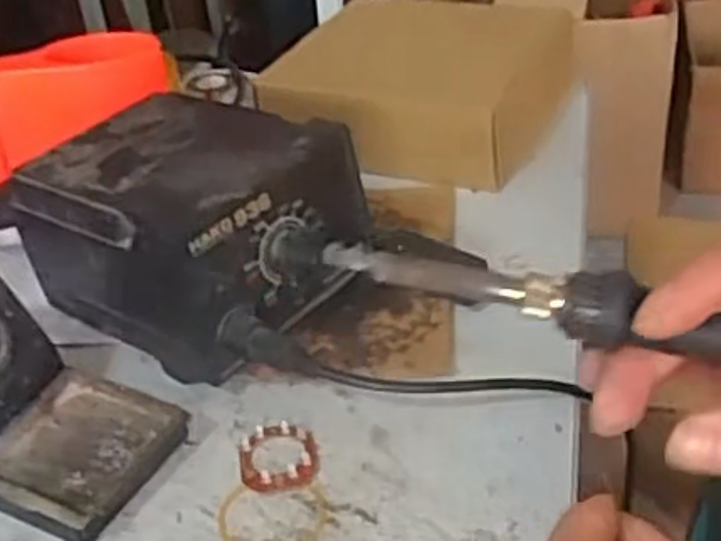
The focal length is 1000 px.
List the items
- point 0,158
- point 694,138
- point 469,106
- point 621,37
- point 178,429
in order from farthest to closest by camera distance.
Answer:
point 694,138 > point 621,37 > point 0,158 > point 469,106 > point 178,429

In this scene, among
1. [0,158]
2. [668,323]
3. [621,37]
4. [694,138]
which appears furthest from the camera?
[694,138]

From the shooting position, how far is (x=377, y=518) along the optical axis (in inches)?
15.58

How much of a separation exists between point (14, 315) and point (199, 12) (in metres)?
2.081

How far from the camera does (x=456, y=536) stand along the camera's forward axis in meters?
0.384

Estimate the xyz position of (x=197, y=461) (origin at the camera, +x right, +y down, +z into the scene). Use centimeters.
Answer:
(-7.0, 8.2, 43.1)

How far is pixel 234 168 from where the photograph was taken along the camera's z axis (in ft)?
1.479

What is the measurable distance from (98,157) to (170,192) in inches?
2.59

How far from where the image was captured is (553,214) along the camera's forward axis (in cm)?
57.4

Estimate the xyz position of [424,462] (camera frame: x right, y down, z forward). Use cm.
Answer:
(2.7, 8.1, 41.8)

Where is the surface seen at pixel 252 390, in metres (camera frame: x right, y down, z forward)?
(-0.050, 0.056, 0.465)

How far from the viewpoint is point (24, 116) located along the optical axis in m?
0.623

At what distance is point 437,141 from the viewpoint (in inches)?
23.43

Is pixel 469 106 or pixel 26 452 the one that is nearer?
pixel 26 452

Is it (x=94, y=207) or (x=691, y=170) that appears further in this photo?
(x=691, y=170)

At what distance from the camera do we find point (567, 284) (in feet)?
0.927

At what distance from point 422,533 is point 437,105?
272 mm

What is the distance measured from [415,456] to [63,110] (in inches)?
13.69

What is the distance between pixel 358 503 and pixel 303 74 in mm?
294

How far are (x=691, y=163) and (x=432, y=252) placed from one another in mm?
1512

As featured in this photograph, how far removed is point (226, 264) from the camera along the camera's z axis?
0.440 metres

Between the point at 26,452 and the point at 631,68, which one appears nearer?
the point at 26,452

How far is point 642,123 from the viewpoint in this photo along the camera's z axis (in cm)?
168.1
